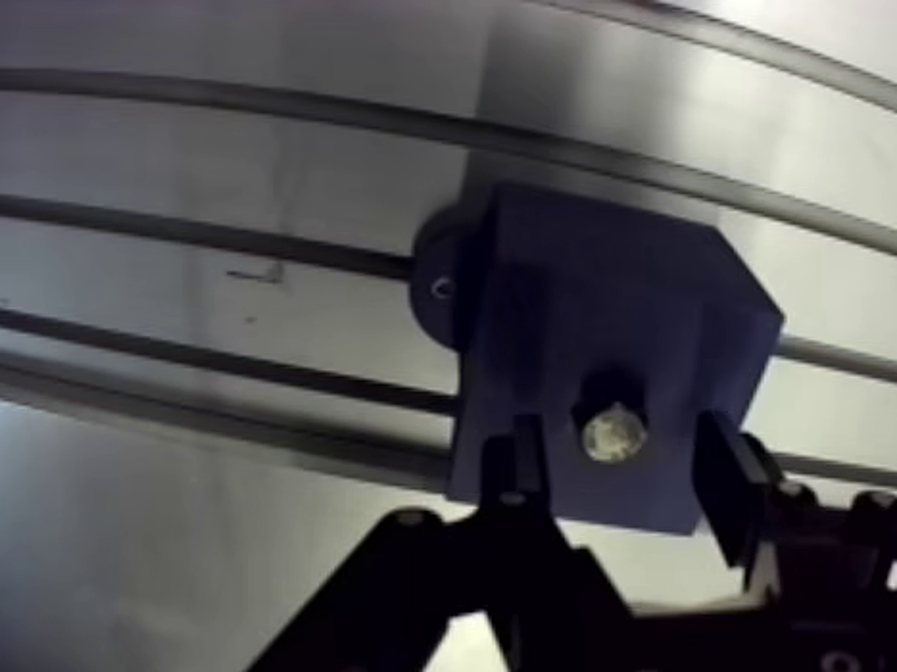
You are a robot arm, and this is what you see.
What distance is the blue block seen at <613, 308> from the camera at? [m] Return JSON.

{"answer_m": 0.173}

the bolt seen at <607, 431> how wide
[m] Return JSON.

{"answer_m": 0.016}

how far the bolt seen at <607, 431> from the blue block seen at <613, 308>
[m] Return JSON.

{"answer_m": 0.030}

